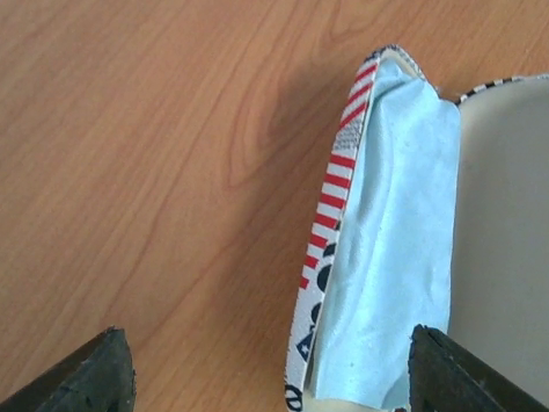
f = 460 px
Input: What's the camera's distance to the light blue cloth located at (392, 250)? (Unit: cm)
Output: 18.9
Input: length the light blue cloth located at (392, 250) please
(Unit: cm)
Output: 14.0
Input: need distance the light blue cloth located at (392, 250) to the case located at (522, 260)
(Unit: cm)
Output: 4.9
